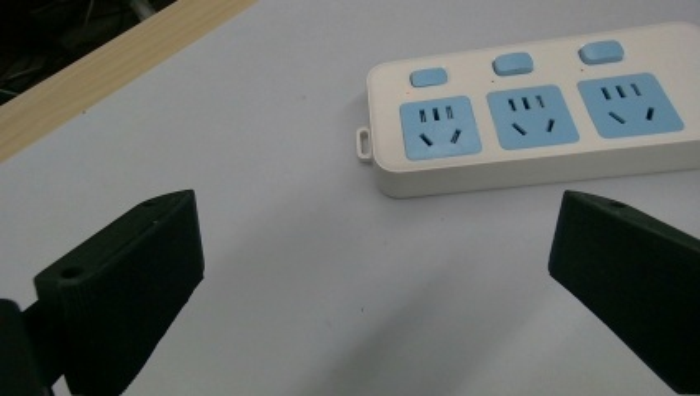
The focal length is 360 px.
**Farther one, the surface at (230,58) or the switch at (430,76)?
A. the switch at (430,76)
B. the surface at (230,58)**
B.

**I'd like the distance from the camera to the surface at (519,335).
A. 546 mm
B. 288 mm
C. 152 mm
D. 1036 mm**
C.

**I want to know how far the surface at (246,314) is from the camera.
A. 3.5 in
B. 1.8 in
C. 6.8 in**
C.

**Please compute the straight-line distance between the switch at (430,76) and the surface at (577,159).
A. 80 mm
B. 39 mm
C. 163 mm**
A.

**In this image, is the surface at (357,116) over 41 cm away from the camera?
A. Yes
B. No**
B.

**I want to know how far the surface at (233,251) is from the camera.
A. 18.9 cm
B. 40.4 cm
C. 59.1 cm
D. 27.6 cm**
A.

